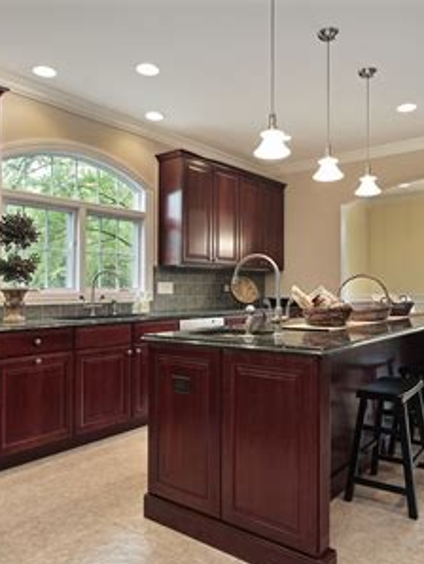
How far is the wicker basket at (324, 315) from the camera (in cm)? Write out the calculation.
Edges: (303, 316), (351, 312)
True size ≈ 27.4 cm
Size in pixels = sqrt((351 - 303)^2 + (316 - 312)^2) = 48 px
Focal length ≈ 460 px
Depth = focal length * true size / size in pixels = 460 * 27.4 / 48 = 262.6 cm
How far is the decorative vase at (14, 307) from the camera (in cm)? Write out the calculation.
Edges: (14, 287), (14, 323)
True size ≈ 25.7 cm
Size in pixels = 323 - 287 = 36 px
Depth = focal length * true size / size in pixels = 460 * 25.7 / 36 = 328.4 cm
